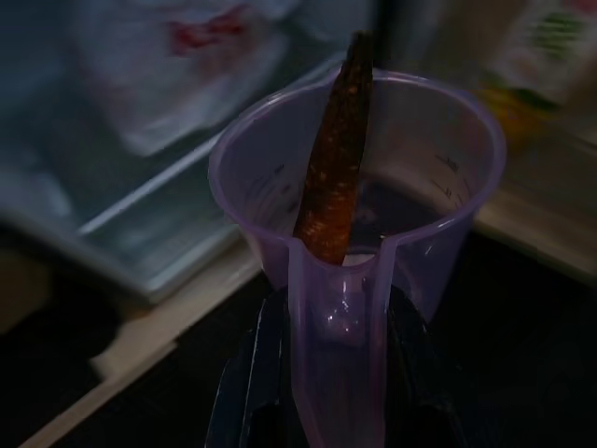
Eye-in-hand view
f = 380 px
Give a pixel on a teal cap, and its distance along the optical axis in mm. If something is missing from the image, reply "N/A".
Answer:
N/A
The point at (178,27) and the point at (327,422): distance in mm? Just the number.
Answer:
404
